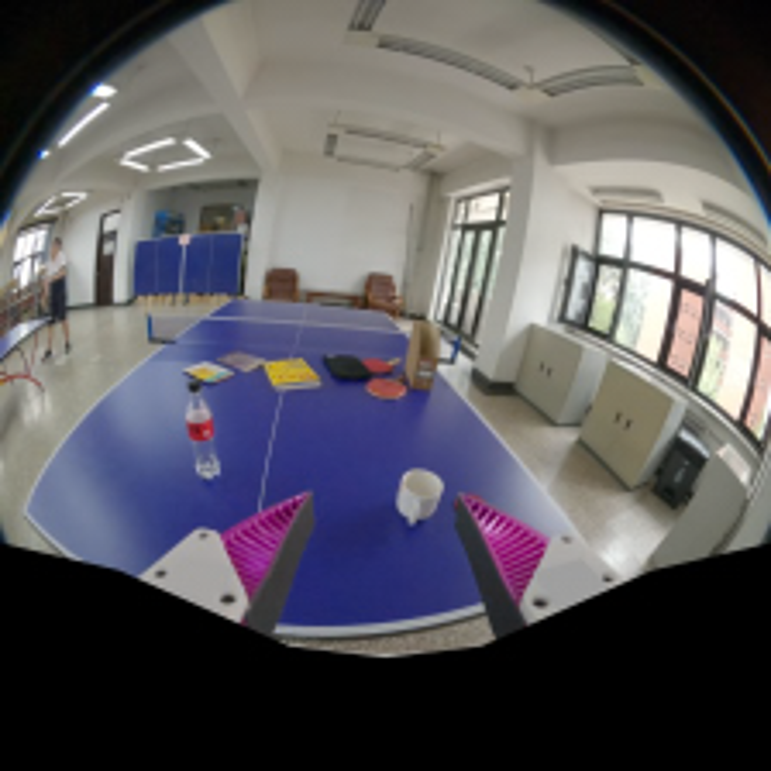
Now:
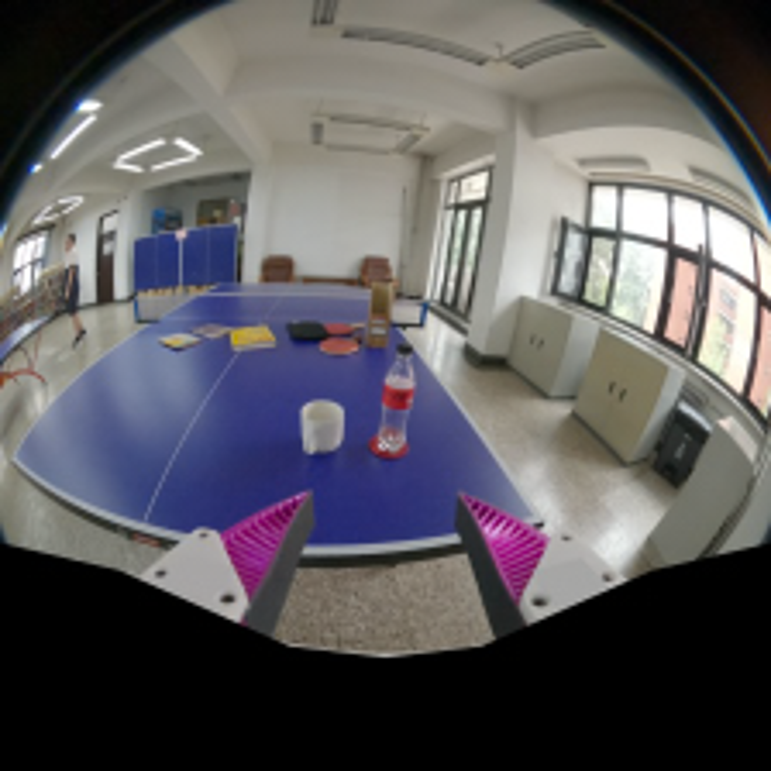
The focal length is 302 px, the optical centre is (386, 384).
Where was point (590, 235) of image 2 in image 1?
[597, 263]
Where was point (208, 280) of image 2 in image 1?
[209, 289]
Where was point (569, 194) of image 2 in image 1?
[580, 221]
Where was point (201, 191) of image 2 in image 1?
[205, 195]
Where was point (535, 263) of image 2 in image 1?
[545, 291]
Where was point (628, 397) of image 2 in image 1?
[633, 427]
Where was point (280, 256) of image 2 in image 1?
[284, 269]
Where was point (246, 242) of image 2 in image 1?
[250, 252]
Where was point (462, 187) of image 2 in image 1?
[471, 207]
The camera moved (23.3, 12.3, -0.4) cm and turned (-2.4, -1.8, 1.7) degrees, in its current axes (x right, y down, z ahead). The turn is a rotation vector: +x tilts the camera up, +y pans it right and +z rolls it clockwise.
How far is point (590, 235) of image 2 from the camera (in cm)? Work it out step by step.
In image 1: (597, 263)
Lens distortion: too large to triangulate
Estimated depth ≈ 307.9 cm
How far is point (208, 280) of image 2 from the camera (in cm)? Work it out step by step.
In image 1: (209, 289)
Lens distortion: too large to triangulate
Estimated depth ≈ 566.2 cm
